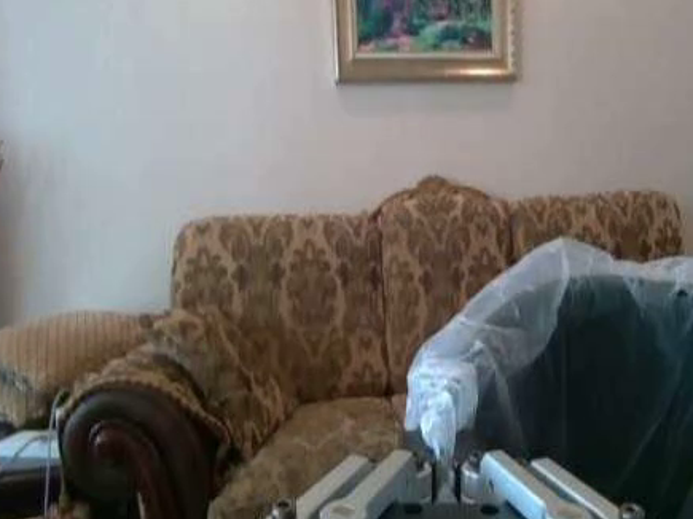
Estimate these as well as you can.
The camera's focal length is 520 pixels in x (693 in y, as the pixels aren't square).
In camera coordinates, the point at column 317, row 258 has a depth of 75.9 inches.
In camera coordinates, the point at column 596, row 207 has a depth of 79.6 inches.
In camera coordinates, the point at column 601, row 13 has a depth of 91.0 inches.
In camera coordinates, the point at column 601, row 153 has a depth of 91.4 inches.
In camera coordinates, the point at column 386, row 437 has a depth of 57.8 inches.
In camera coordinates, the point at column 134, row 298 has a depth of 85.8 inches.
